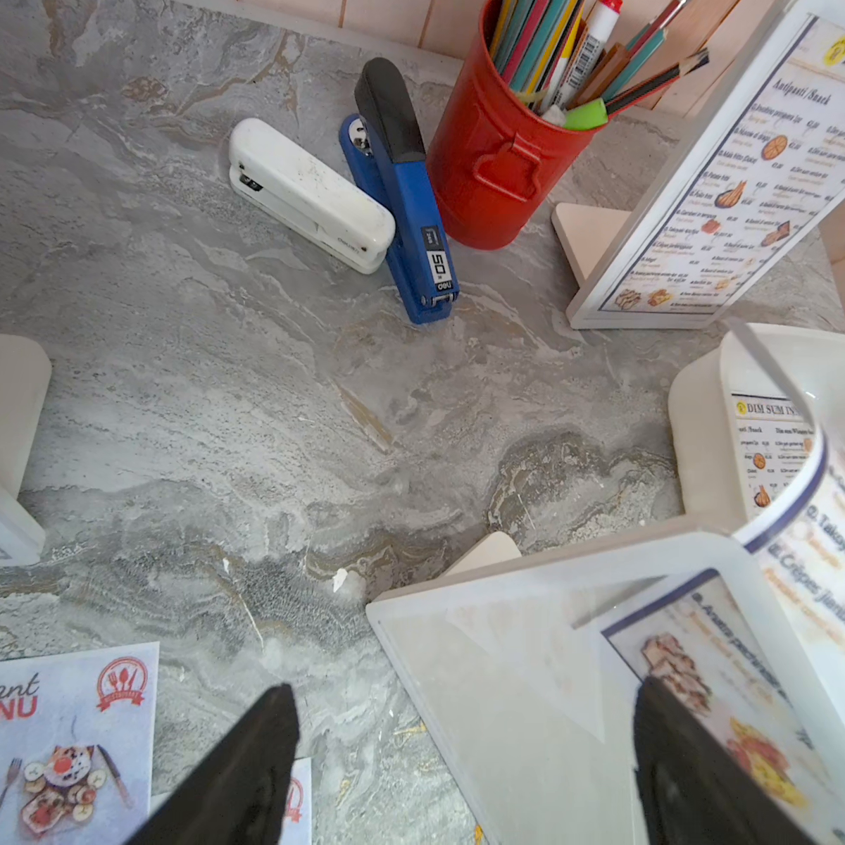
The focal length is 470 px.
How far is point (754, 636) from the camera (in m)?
0.11
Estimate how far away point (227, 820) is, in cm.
6.8
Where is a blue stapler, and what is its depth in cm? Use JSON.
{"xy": [379, 133], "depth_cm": 29.8}
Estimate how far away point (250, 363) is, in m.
0.28
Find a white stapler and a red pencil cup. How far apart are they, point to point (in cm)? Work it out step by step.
White stapler: at (276, 174), depth ≈ 27.6 cm
Red pencil cup: at (501, 156), depth ≈ 28.5 cm
Difference in the image plane ≈ 13.3 cm
Depth difference = 28.5 − 27.6 = 0.9 cm
Distance = √(difference in the image plane² + depth difference²) = √(13.3² + 0.9²) = 13.3 cm
